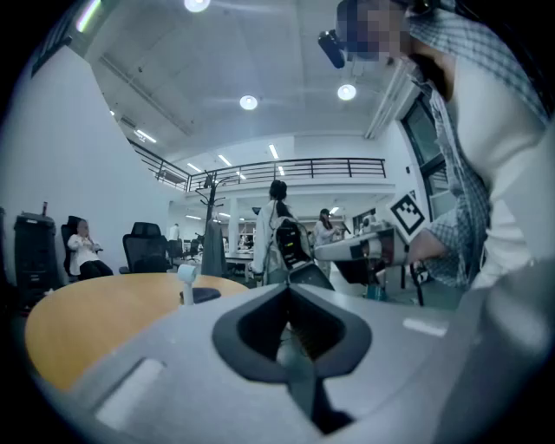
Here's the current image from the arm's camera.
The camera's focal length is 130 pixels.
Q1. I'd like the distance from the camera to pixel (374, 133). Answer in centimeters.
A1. Somewhere near 329.6cm.

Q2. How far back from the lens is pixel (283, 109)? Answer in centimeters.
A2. 353.0cm or so.

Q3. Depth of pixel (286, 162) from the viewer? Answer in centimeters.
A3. Close to 395.1cm.

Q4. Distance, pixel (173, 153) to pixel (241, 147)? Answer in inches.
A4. Straight line: 120.8in.

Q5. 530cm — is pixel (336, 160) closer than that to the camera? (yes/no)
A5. yes

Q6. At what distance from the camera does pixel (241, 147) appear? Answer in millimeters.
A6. Pixel (241, 147) sits about 4924mm away.

